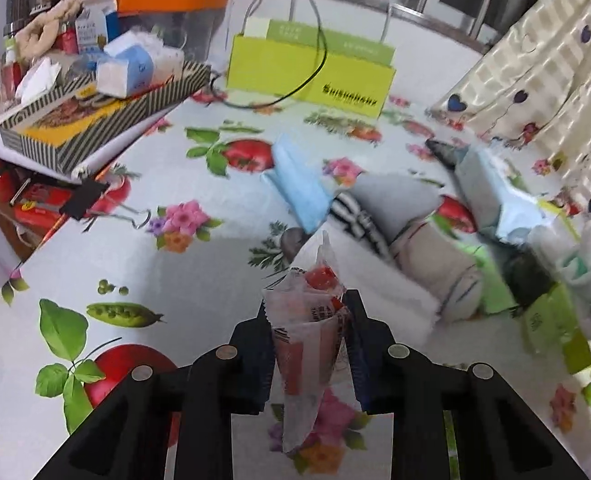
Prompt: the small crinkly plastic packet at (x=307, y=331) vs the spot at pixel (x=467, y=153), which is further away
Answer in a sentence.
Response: The spot at pixel (x=467, y=153) lies farther out.

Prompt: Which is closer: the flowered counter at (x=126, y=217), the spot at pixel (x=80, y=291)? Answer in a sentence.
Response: The spot at pixel (x=80, y=291) is closer.

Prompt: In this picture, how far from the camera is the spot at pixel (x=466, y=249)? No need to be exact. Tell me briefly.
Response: Around 0.25 m.

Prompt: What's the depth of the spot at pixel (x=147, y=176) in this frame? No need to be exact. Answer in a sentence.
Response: I'd say 0.24 m.

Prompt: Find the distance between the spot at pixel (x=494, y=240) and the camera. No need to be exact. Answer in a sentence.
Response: It's about 0.27 m away.

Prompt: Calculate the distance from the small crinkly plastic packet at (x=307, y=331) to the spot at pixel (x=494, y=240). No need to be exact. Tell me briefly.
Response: 0.30 m or so.

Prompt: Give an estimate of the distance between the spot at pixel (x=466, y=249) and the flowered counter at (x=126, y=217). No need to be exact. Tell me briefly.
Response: 0.32 m

